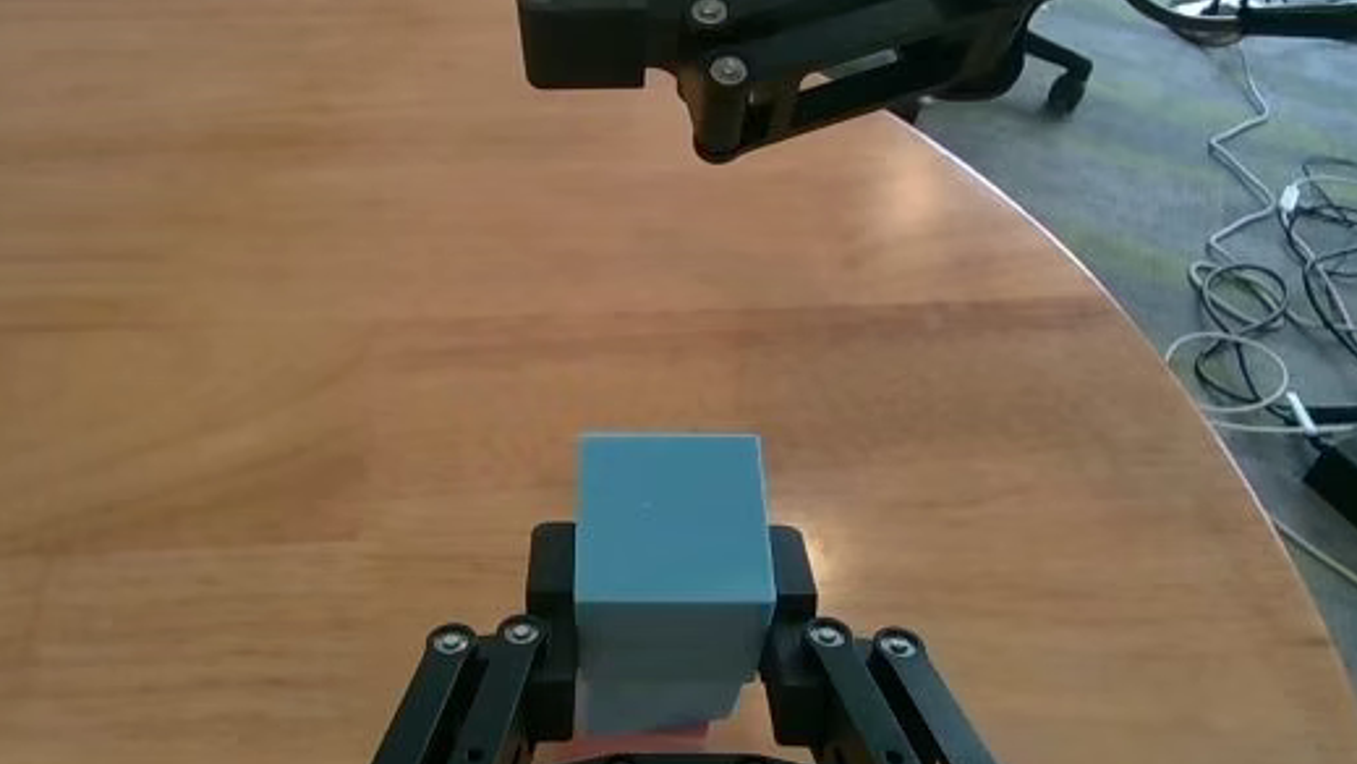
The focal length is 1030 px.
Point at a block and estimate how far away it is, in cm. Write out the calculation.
Pixel: (675, 592)
Edges: (576, 584), (772, 584)
Size in pixels = 772 - 576 = 196 px
True size: about 2.8 cm
Distance = focal length * true size / size in pixels = 1030 * 2.8 / 196 = 14.7 cm
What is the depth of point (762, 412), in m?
0.291
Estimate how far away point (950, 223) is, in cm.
35.3
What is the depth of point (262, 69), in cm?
39.9
